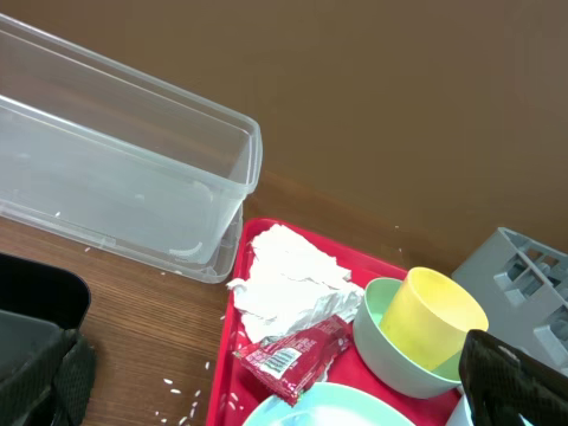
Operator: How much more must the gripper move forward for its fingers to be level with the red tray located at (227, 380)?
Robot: 121 millimeters
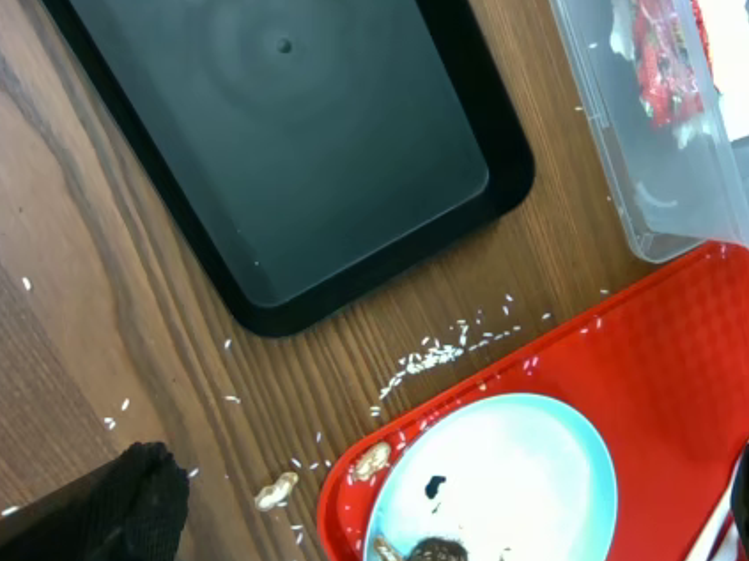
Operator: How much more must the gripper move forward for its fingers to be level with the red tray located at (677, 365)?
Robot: 299 millimeters
